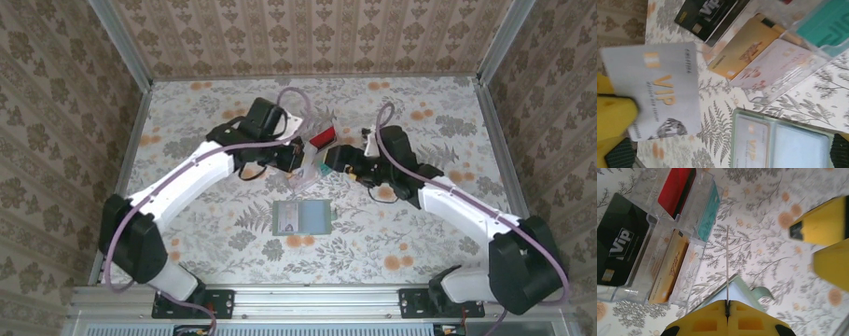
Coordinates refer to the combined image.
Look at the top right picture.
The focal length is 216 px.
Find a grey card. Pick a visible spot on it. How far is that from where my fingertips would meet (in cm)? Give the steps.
Where the fingertips would meet: pixel (732, 145), depth ≈ 9.3 cm
Grey card: pixel (656, 96), depth ≈ 14.7 cm
Ahead = object depth - fingertip depth = 14.7 - 9.3 = 5.4 cm
Right of the fingertips ≈ -5.1 cm
Down from the fingertips ≈ -1.3 cm
Total distance = √(ahead² + right² + down²) = √(5.4² + (-5.1)² + (-1.3)²) = 7.5 cm
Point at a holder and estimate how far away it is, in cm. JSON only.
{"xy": [794, 154], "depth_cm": 23.2}
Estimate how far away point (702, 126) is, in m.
0.387
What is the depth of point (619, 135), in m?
0.139
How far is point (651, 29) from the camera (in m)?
0.625
